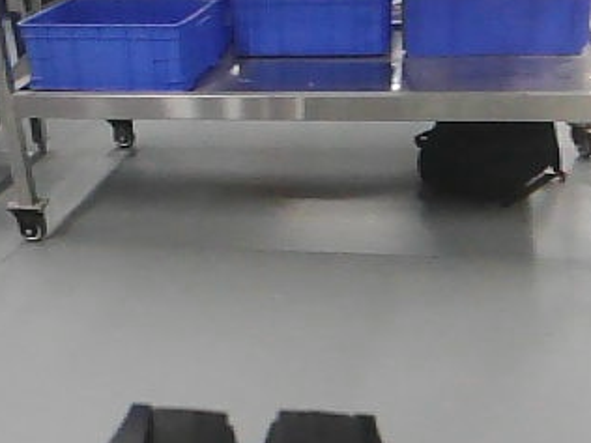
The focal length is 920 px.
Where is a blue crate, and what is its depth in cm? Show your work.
Location: (462, 12)
Endpoints: (404, 10), (590, 10)
Span in the image = 590 - 404 = 186 px
True span ≈ 42.2 cm
Depth = focal length * true span / span in the image = 920 * 42.2 / 186 = 208.7 cm
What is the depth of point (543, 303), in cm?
191.9
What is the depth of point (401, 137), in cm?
286.5
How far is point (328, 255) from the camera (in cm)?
217.4
